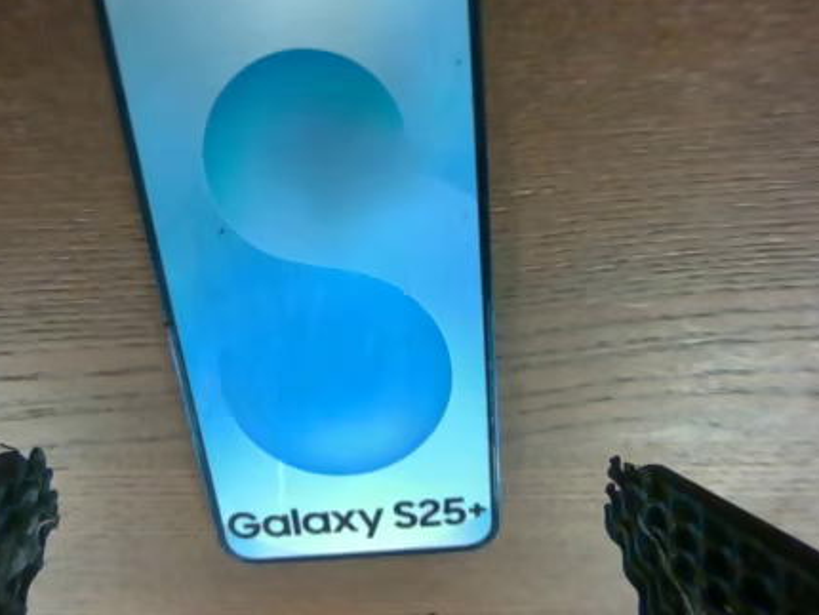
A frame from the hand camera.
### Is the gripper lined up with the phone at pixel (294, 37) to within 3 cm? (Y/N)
N

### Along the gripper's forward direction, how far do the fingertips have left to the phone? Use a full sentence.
The phone lies ahead of the gripper tips, along the gripper axis, by 6.0 cm.

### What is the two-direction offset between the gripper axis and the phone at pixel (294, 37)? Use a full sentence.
It's 0.9 cm left and 6.0 cm up in the gripper's frame.

